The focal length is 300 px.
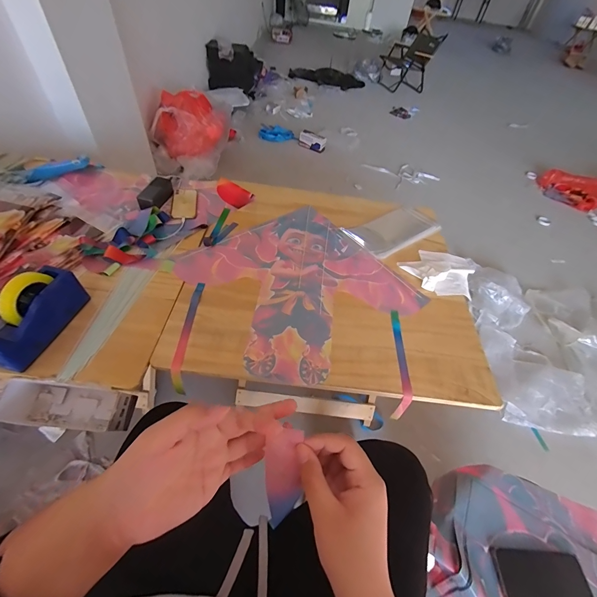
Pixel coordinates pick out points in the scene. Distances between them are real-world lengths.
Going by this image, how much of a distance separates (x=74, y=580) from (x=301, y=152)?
2480mm

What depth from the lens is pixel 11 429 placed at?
3.146 ft

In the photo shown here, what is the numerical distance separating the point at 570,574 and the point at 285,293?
790mm

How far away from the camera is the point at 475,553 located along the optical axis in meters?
0.559

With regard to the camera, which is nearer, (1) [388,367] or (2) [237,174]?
(1) [388,367]

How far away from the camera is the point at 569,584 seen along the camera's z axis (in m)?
0.552

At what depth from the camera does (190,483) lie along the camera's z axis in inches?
10.56

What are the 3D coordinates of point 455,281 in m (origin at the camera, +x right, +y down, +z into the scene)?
(0.461, -0.049, 0.884)

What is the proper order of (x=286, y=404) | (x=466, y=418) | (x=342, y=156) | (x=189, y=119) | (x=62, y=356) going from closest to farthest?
(x=286, y=404) → (x=62, y=356) → (x=466, y=418) → (x=189, y=119) → (x=342, y=156)

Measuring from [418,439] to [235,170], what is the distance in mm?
1860

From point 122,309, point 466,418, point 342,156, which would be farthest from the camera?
point 342,156

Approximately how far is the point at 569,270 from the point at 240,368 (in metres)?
1.983

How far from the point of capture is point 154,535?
0.810 feet

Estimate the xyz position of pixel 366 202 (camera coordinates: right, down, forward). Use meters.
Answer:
(0.247, -0.349, 1.094)

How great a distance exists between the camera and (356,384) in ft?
2.143

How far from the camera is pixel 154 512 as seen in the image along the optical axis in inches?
9.65

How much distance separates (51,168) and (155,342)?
73.1cm

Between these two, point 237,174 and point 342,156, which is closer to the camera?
point 237,174

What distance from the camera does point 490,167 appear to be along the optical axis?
92.51 inches

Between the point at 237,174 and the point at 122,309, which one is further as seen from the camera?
the point at 237,174

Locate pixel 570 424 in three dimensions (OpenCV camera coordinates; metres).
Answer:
(1.028, 0.475, 1.136)

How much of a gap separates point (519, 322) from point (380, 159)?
1501 mm

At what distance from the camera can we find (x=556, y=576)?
57.2 cm
